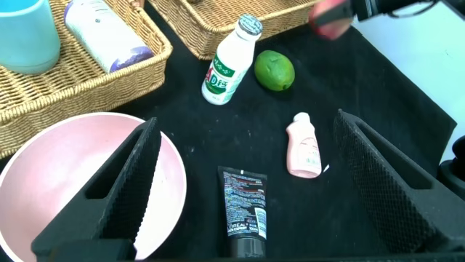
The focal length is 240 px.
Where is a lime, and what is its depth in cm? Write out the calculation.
Position in the image: (275, 73)
Edge pixels: (266, 87), (282, 55)
Span in pixels = √((282 − 266)² + (87 − 55)²) = 36 px
Actual span ≈ 6.3 cm
Distance from the camera = focal length × actual span ÷ span in pixels = 240 × 6.3 ÷ 36 = 42.0 cm
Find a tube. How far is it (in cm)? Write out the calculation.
Position in the image: (243, 183)
Edge pixels: (226, 212), (265, 212)
Span in pixels = 265 − 226 = 39 px
Actual span ≈ 5.0 cm
Distance from the camera = focal length × actual span ÷ span in pixels = 240 × 5.0 ÷ 39 = 30.8 cm
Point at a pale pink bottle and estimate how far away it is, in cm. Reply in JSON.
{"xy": [304, 162], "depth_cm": 35.3}
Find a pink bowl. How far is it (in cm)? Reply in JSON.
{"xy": [60, 157], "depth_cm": 23.3}
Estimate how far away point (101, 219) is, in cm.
6.5
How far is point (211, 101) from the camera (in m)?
0.372
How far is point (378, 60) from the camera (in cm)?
64.7
